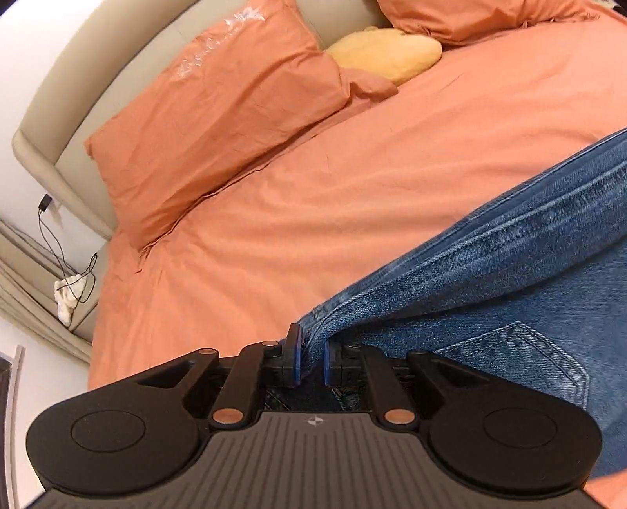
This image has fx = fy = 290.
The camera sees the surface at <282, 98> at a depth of 51.1 cm.
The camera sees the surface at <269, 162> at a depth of 52.4 cm.
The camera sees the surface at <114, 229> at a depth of 96.2 cm.
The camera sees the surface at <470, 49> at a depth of 39.7 cm.
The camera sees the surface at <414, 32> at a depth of 46.7 cm.
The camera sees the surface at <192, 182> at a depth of 58.9 cm.
